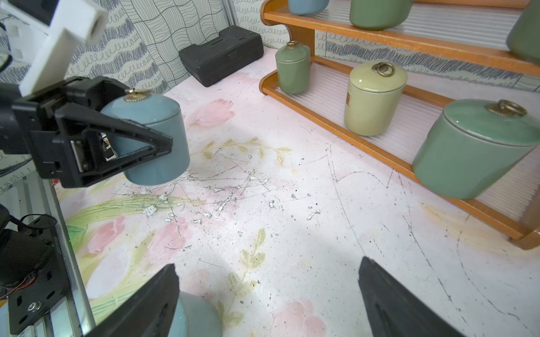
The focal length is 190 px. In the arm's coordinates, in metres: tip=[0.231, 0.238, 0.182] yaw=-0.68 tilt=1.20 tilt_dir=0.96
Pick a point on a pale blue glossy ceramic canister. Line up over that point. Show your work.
Pale blue glossy ceramic canister: at (163, 122)
Going straight down, the gripper lands at: (292, 314)
Gap right in the image ≈ -0.106 m
Gap up in the image ≈ 0.129 m
Image right, in the arm's axes = (cos(yaw), sin(yaw)) = (cos(-0.68), sin(-0.68)) = (0.778, -0.629)
Image up, in the arm's axes = (-sin(yaw), cos(yaw)) = (0.629, 0.778)
Move = gap right · image right + gap up · image up = -0.106 · (0.778, -0.629) + 0.129 · (0.629, 0.778) = (-0.001, 0.167) m
Goal = tip + move = (0.231, 0.238) + (-0.001, 0.167) = (0.230, 0.405) m
Length of the move = √((-0.001)² + 0.167²) = 0.167 m
Lined up to begin with (within 0.02 m)? 0.167 ≥ 0.02, so no
